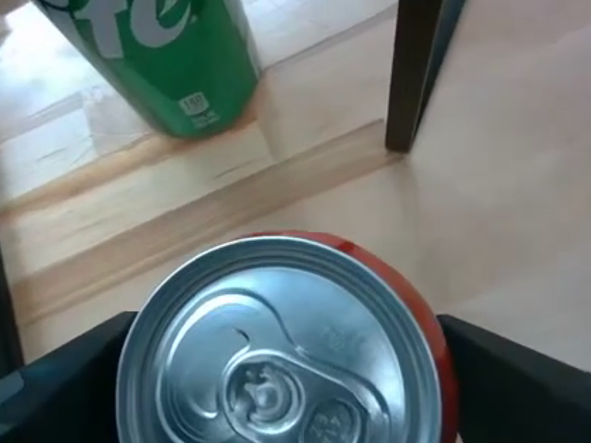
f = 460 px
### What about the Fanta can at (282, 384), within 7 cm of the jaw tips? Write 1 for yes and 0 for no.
1

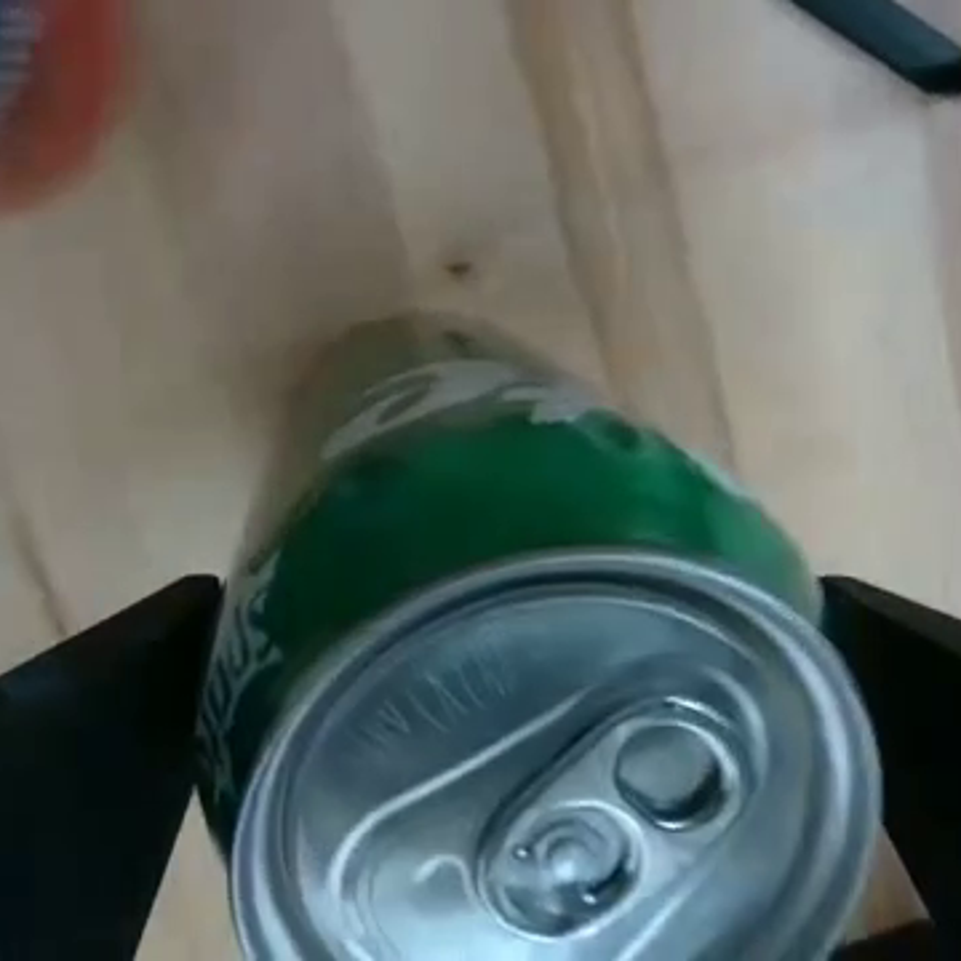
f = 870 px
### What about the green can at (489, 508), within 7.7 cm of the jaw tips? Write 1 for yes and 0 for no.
1

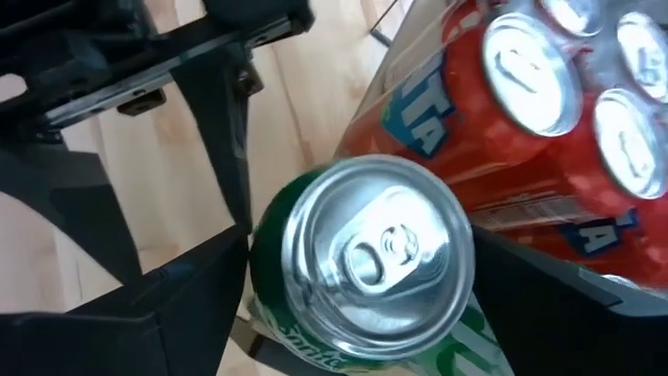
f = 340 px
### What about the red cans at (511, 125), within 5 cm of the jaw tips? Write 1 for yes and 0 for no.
0

